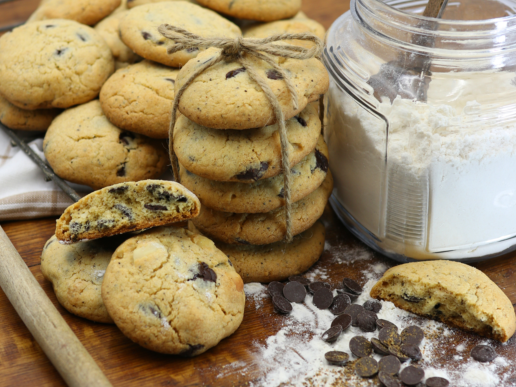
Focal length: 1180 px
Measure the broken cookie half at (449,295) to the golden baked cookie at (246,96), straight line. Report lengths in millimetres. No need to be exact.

139 millimeters

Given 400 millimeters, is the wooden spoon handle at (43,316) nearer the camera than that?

Nope

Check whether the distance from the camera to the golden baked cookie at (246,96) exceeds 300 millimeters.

Yep

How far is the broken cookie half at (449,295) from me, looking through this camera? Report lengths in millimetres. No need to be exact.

573 millimeters

